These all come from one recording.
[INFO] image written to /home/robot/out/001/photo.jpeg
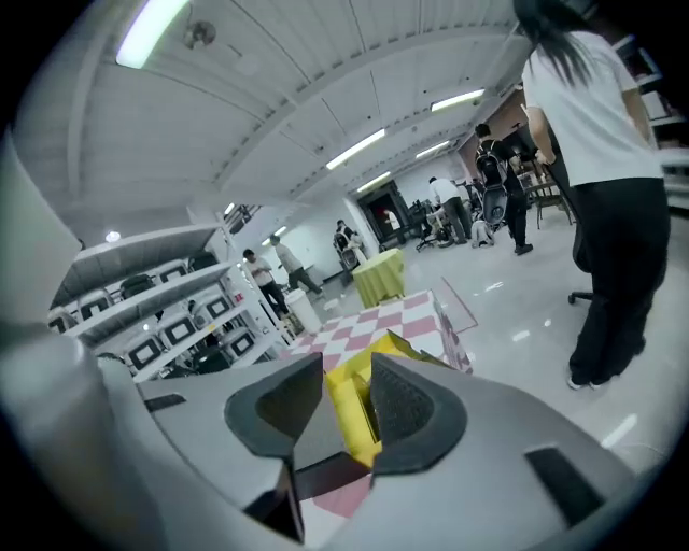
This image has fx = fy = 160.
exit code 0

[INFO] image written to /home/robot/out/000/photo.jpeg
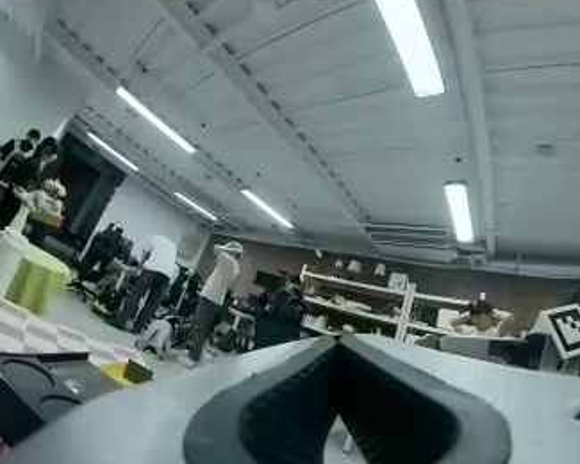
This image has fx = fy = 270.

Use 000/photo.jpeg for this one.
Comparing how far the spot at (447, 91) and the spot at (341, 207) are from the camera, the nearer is the spot at (447, 91).
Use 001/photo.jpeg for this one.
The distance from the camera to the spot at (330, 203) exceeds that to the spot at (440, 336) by 4.3 m.
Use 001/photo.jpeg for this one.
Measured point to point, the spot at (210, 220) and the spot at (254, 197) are 1.3 m apart.
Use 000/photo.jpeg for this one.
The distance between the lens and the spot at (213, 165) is 4.7 m.
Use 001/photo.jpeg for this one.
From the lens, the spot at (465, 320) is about 1.3 m away.
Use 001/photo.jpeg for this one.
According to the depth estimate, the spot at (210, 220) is 1.8 m from the camera.
